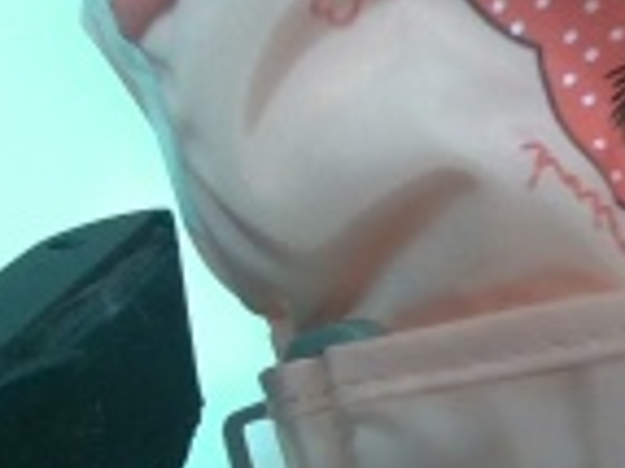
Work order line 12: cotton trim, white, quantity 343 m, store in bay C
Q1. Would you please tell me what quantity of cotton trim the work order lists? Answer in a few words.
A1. 343 m

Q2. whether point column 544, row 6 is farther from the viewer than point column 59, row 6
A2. No

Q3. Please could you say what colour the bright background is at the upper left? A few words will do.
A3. light turquoise

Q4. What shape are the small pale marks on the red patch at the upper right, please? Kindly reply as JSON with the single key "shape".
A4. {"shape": "round"}

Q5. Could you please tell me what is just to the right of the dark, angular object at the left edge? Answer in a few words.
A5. a pale fabric item

